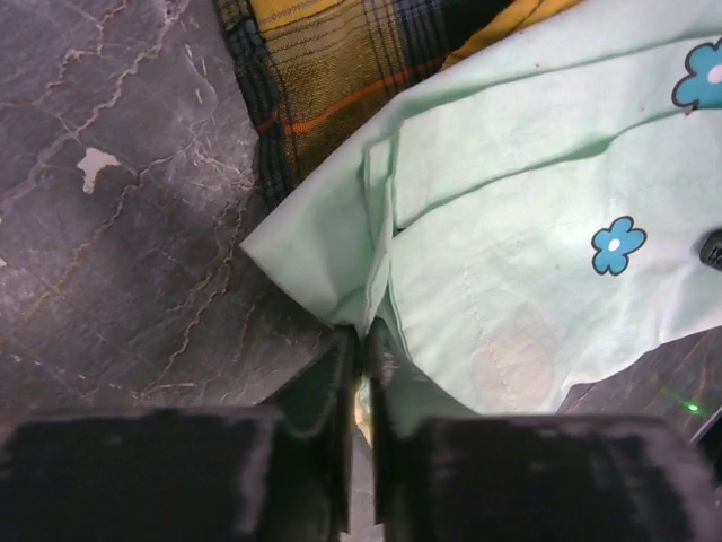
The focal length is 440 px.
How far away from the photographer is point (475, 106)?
4.89 inches

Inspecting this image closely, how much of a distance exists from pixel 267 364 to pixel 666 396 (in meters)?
0.27

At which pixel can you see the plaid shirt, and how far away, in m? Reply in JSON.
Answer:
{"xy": [327, 57], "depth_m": 0.120}

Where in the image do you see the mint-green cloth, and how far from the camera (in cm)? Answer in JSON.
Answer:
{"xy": [508, 260], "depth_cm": 15.3}

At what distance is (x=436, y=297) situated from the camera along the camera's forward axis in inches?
5.71

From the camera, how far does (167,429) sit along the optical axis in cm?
3.3

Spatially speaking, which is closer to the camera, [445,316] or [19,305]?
[19,305]

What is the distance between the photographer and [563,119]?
136mm

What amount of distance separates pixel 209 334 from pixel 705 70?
0.18 metres

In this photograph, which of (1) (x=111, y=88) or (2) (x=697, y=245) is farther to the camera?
(2) (x=697, y=245)

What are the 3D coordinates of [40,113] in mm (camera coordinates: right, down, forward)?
(-74, -35, 98)

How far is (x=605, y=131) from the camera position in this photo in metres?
0.14

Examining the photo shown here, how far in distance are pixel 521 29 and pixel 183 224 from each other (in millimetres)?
108

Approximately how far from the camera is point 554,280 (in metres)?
0.16

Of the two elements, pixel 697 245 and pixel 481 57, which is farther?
pixel 697 245

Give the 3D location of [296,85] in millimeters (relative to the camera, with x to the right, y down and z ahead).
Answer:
(-19, -50, 119)

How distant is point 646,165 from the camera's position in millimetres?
152

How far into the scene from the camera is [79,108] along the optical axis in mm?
102

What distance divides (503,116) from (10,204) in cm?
12.9
